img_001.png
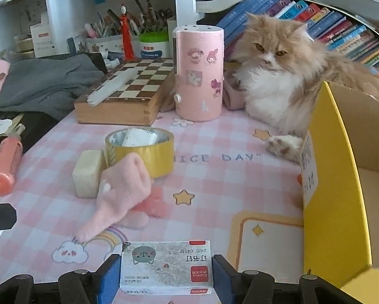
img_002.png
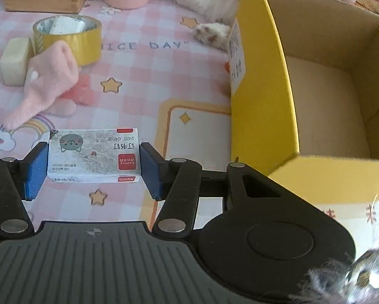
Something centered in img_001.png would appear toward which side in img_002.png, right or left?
left

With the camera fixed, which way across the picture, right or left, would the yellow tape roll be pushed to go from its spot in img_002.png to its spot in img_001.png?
right

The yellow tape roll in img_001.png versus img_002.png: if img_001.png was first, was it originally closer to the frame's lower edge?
yes

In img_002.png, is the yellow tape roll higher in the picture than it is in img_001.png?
yes

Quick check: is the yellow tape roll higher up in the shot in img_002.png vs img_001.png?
yes

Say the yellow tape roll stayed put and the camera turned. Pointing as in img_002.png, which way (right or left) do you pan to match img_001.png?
left

